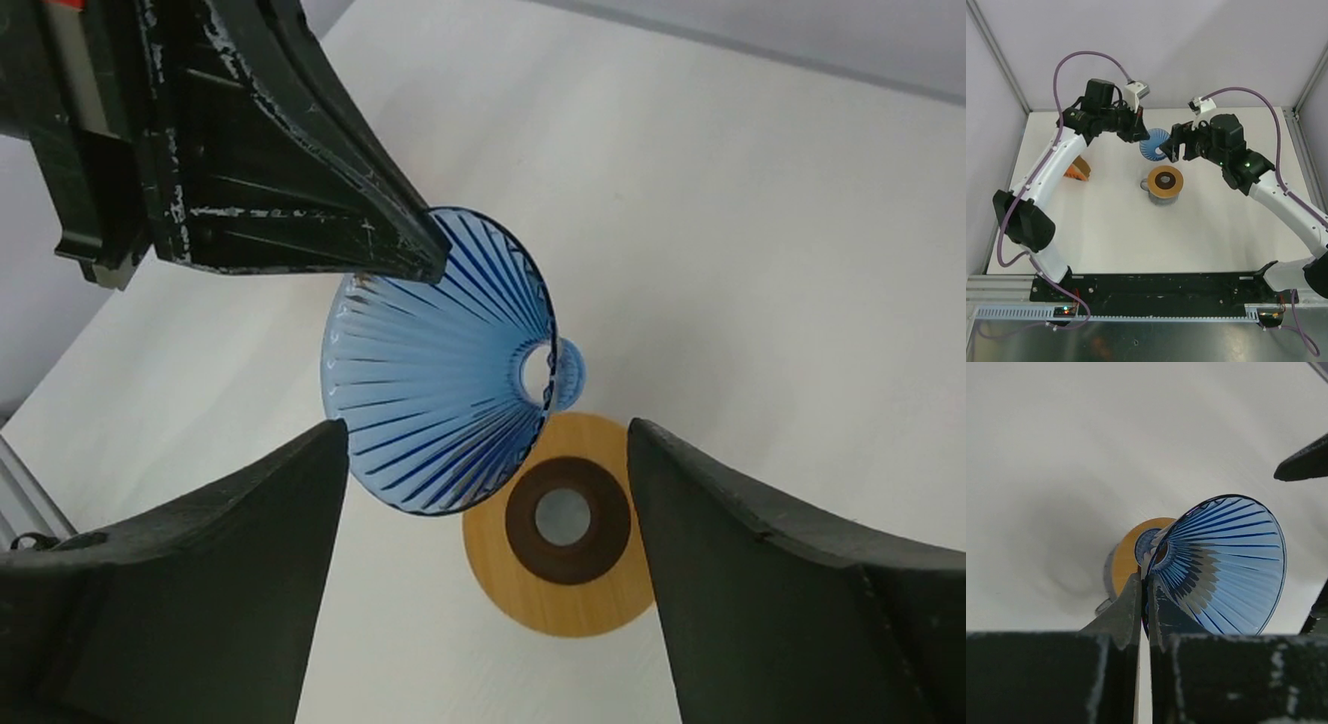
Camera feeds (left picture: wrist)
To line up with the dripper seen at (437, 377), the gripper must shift left.
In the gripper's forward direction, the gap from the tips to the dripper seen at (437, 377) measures five centimetres.
